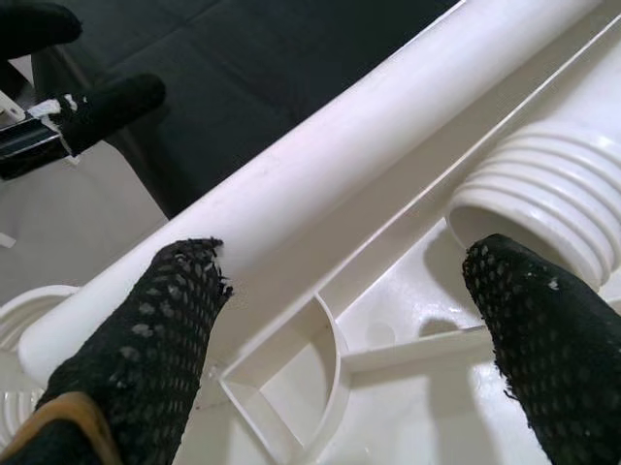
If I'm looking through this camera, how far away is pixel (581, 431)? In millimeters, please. The camera is 62 mm from pixel (581, 431).
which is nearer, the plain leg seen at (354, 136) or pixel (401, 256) I'd say the plain leg seen at (354, 136).
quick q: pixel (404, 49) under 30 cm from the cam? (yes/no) yes
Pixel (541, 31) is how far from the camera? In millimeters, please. Around 123 mm.
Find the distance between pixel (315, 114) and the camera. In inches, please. About 4.5 in.
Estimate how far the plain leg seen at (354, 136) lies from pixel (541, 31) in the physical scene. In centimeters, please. Roughly 7.1 cm in a straight line.
